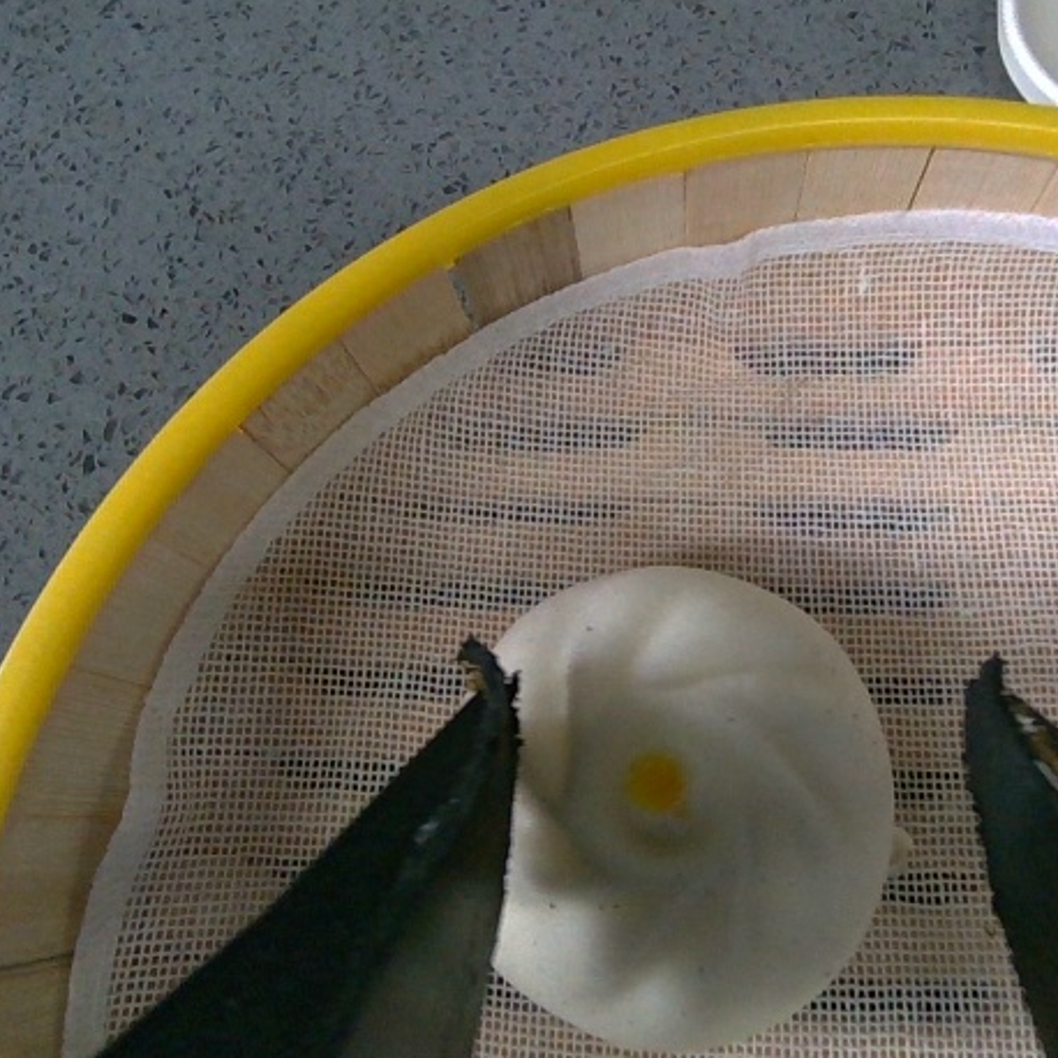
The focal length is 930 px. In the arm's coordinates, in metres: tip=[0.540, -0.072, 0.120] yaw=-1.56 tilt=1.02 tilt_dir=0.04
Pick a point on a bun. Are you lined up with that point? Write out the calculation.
Bun: pixel (684, 805)
Going straight down, the gripper lands at: (727, 714)
Gap right in the picture ~ -0.005 m
Gap up in the picture ~ -0.010 m
Picture right, in the arm's axes = (cos(yaw), sin(yaw)) = (cos(-1.56), sin(-1.56)) = (0.011, -1.000)
Picture up, in the arm's axes = (-sin(yaw), cos(yaw)) = (1.000, 0.011)
Move = gap right * picture right + gap up * picture up = -0.005 * (0.011, -1.000) + (-0.010) * (1.000, 0.011) = (-0.010, 0.005) m
New position = tip + move = (0.540, -0.072) + (-0.010, 0.005) = (0.530, -0.067) m
Distance to move = sqrt((-0.010)**2 + 0.005**2) = 0.011 m
Lined up (within 0.02 m)? 0.011 < 0.02, so yes
